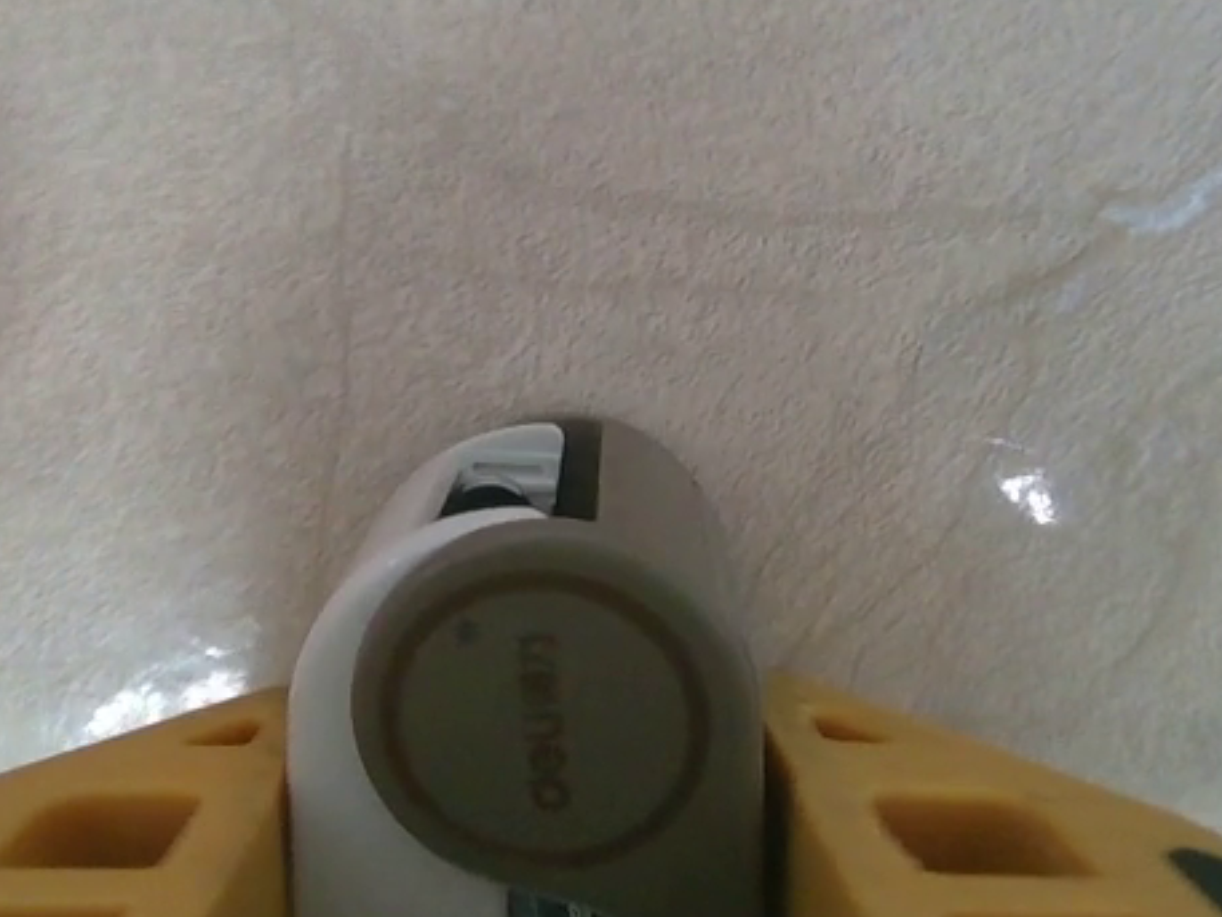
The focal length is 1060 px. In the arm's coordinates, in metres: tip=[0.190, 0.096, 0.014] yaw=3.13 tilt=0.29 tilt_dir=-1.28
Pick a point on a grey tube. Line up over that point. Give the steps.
Grey tube: pixel (533, 608)
Going straight down, the gripper lands at: (538, 728)
Error right in the image ≈ 0.002 m
Error up in the image ≈ 0.022 m
Image right, in the arm's axes = (cos(yaw), sin(yaw)) = (cos(3.13), sin(3.13)) = (-1.000, 0.012)
Image up, in the arm's axes = (-sin(yaw), cos(yaw)) = (-0.012, -1.000)
Move = error right × image right + error up × image up = 0.002 × (-1.000, 0.012) + 0.022 × (-0.012, -1.000) = (-0.002, -0.022) m
New position = tip + move = (0.190, 0.096) + (-0.002, -0.022) = (0.188, 0.074) m
Length of the move = √((-0.002)² + (-0.022)²) = 0.022 m
Lined up already (within 0.02 m)? 0.022 ≥ 0.02, so no
